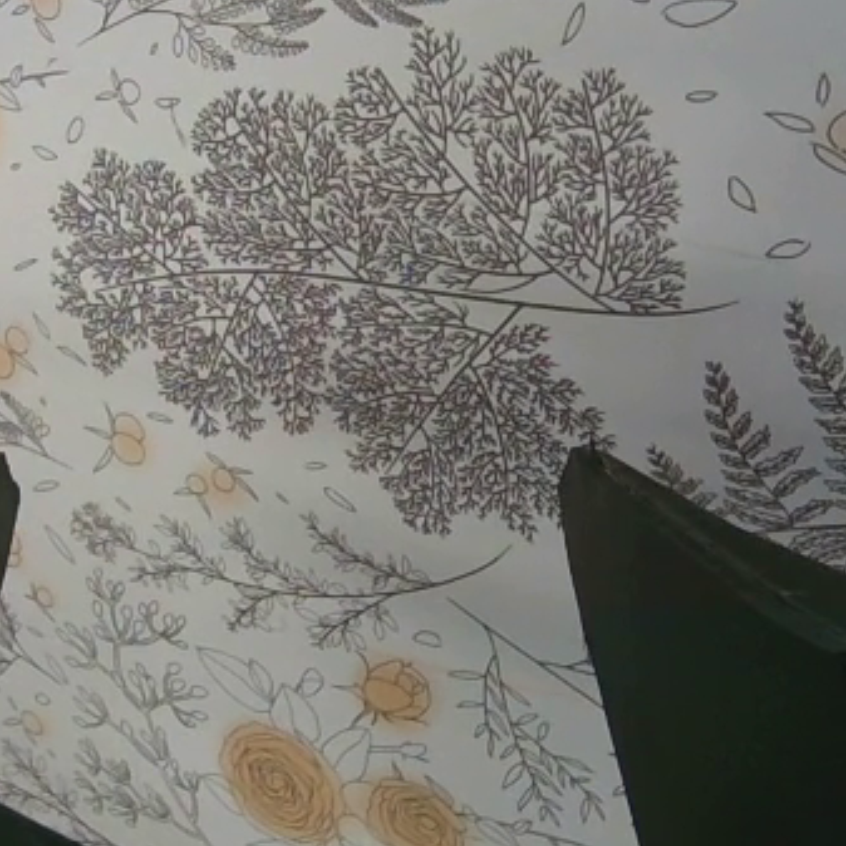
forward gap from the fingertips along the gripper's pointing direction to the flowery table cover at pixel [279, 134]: 9.0 centimetres.
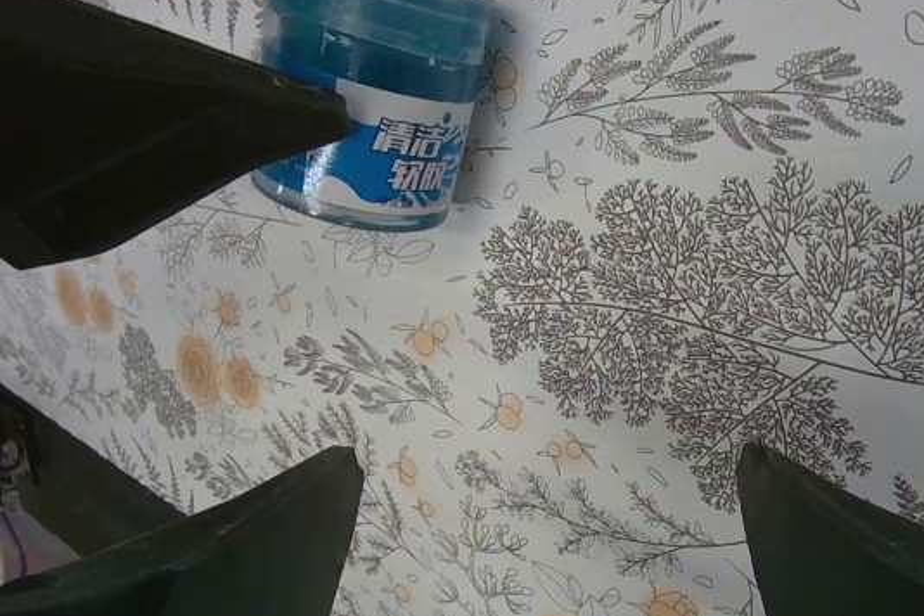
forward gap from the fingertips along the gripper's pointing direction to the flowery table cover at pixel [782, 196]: 7.5 centimetres.
